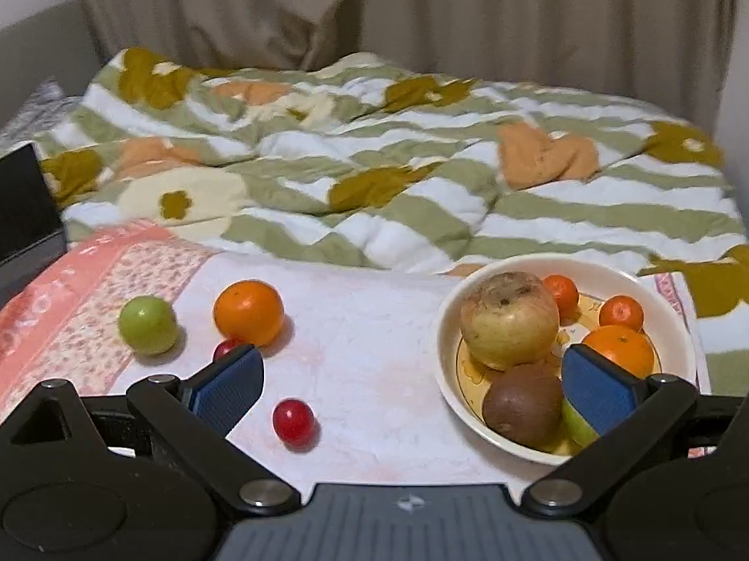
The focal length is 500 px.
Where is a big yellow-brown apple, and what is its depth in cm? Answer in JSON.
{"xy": [509, 319], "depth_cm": 32.2}
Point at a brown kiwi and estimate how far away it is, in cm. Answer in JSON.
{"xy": [522, 405], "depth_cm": 28.8}
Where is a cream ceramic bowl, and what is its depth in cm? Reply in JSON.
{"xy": [678, 320], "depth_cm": 34.6}
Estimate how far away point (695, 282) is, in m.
0.550
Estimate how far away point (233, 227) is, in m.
0.841
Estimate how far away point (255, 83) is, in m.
1.219
